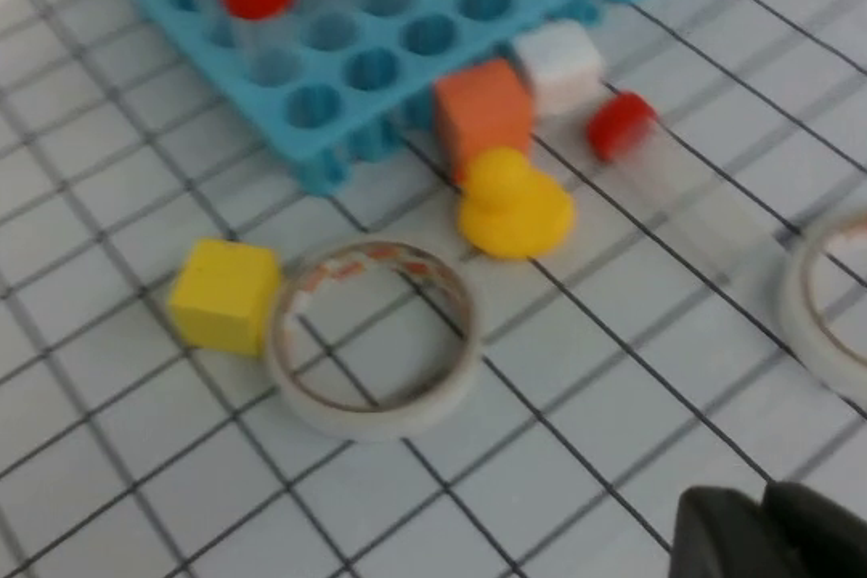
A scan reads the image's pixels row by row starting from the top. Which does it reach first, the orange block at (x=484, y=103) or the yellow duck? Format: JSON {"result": "the orange block"}
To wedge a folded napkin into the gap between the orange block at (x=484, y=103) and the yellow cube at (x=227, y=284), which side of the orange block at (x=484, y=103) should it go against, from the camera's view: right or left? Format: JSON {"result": "left"}
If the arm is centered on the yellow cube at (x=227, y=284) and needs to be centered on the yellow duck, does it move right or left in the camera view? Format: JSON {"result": "right"}
